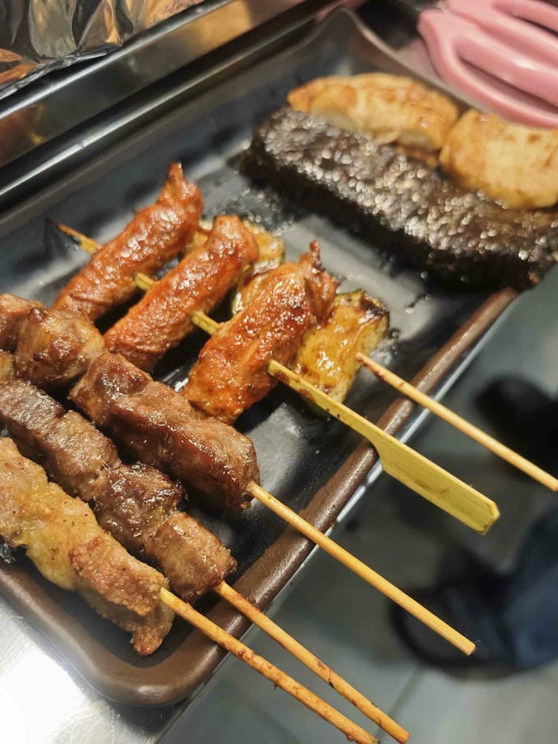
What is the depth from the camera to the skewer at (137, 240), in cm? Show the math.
Edges: (196, 185), (82, 315)
Real span across the view ≈ 5.8 cm
Span in the image = √((196 - 82)² + (315 - 185)²) = 173 px
Focal length ≈ 660 px
Depth = focal length × real span / span in the image = 660 × 5.8 / 173 = 22.1 cm
